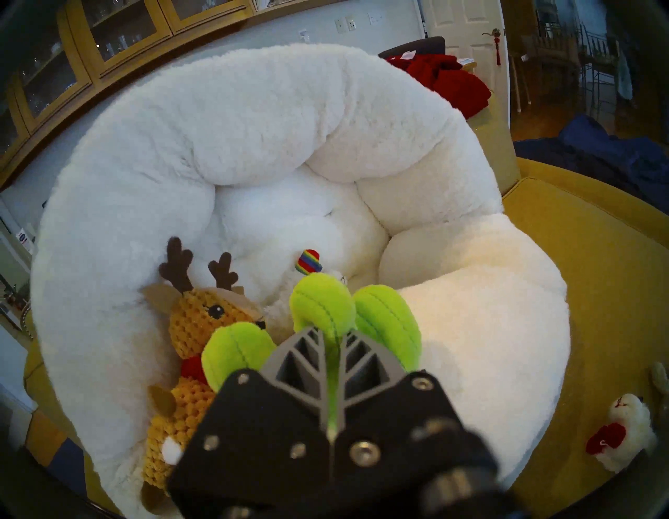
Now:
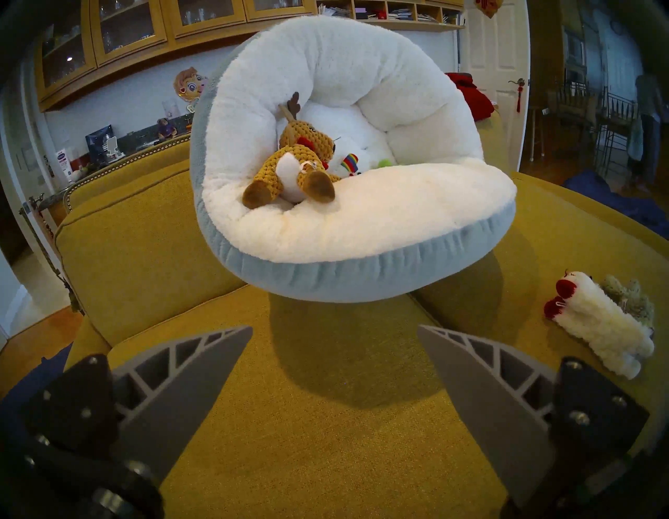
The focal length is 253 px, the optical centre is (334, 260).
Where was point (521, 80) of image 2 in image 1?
[495, 30]
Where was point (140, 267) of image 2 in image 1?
hidden
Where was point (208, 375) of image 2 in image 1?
on the gripper
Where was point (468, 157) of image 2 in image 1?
[483, 216]
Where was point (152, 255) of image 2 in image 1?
hidden
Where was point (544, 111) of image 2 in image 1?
[523, 58]
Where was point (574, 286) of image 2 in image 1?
[624, 432]
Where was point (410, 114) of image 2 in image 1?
[385, 167]
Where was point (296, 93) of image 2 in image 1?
[172, 241]
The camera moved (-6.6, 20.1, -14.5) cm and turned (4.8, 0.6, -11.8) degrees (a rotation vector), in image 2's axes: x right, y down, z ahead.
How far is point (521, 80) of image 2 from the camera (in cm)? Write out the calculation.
Match in image 1: (495, 30)
Lens distortion: too large to triangulate
Depth ≈ 174.1 cm
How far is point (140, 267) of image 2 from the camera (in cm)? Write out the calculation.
Match in image 1: hidden, so can't triangulate
Depth ≈ 46.0 cm
